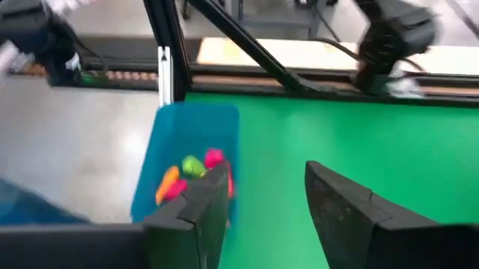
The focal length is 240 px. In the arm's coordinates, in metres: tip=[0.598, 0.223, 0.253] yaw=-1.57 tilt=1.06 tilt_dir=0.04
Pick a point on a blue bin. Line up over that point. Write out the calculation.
Blue bin: at (195, 126)
Going straight down, the gripper lands: below the image
Gap right in the image ≈ -0.096 m
Gap up in the image ≈ 0.216 m
Image right, in the arm's axes = (cos(yaw), sin(yaw)) = (cos(-1.57), sin(-1.57)) = (0.001, -1.000)
Image up, in the arm's axes = (-sin(yaw), cos(yaw)) = (1.000, 0.001)
Move = gap right · image right + gap up · image up = -0.096 · (0.001, -1.000) + 0.216 · (1.000, 0.001) = (0.216, 0.096) m
Target = tip + move = (0.598, 0.223) + (0.216, 0.096) = (0.814, 0.319) m
Distance to move = √(0.216² + 0.096²) = 0.236 m
Lined up to begin with (within 0.02 m)? 0.236 ≥ 0.02, so no
